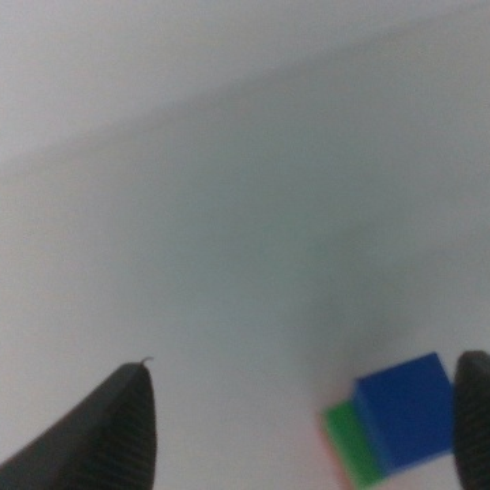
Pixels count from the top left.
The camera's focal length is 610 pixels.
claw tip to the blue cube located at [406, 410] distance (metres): 0.23
